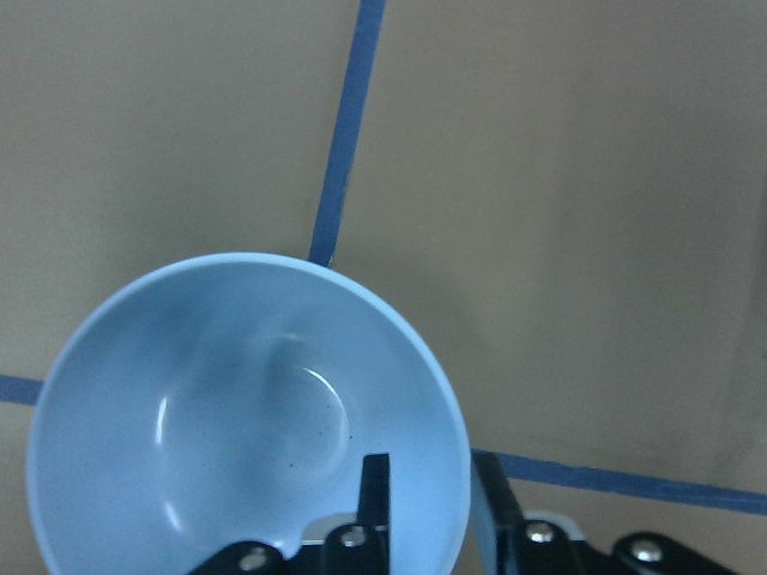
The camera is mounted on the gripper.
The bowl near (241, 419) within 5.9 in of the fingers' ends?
Yes

